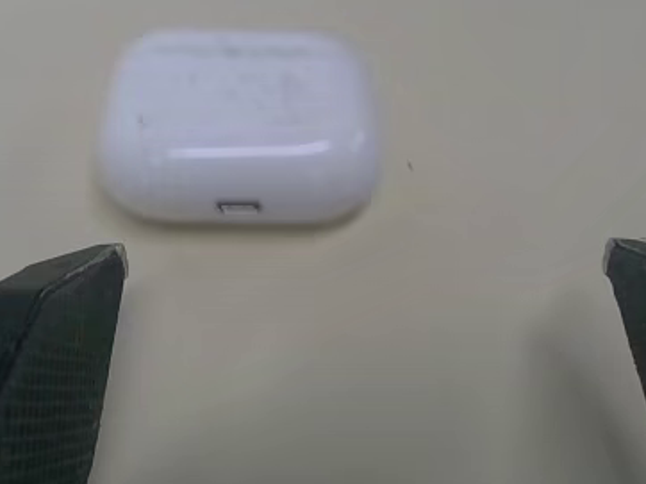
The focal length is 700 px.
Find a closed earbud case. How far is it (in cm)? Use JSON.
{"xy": [238, 125], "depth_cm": 12.4}
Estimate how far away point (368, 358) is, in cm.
11.9
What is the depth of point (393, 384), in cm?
11.5
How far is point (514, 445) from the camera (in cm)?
10.7
